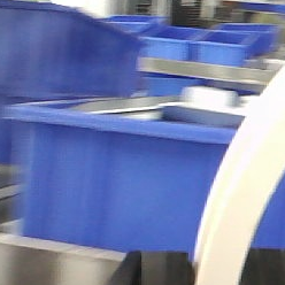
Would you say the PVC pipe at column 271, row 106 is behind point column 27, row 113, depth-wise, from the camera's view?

no

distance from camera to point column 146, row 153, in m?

About 0.624 m from the camera.

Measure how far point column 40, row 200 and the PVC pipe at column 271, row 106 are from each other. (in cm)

About 59.0 cm apart.

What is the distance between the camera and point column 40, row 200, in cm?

It's 66.6 cm away.

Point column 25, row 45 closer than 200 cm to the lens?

yes

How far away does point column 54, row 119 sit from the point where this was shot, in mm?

Roughly 643 mm.

